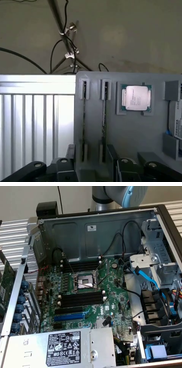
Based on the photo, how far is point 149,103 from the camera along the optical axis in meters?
0.265

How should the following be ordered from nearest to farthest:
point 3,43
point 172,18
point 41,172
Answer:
point 41,172, point 3,43, point 172,18

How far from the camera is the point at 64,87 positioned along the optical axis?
27.5 centimetres

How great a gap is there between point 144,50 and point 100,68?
362 mm

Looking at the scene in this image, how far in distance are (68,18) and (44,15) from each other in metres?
0.188

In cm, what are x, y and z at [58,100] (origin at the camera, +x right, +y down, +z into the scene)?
(-6.1, 1.8, 27.5)

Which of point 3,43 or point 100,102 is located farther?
point 3,43

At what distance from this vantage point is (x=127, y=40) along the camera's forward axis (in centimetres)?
116.1

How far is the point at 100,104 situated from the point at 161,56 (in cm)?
108.0

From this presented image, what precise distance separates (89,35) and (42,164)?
1149mm

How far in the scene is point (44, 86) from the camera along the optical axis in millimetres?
273

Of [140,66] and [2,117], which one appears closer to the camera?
[2,117]

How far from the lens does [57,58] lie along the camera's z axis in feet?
3.647

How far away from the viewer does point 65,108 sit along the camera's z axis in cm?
27.6

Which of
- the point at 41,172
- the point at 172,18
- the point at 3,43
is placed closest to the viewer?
the point at 41,172

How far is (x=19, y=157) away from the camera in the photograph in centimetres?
26.8

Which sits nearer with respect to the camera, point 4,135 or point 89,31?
point 4,135

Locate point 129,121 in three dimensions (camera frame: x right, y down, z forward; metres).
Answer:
(0.070, 0.056, 0.275)

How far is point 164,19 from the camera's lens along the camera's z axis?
1186mm

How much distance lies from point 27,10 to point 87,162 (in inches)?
48.26

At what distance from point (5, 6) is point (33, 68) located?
530 millimetres

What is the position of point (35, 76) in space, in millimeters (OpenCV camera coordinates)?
(-103, -27, 271)

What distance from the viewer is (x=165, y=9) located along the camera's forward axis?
1.188 metres
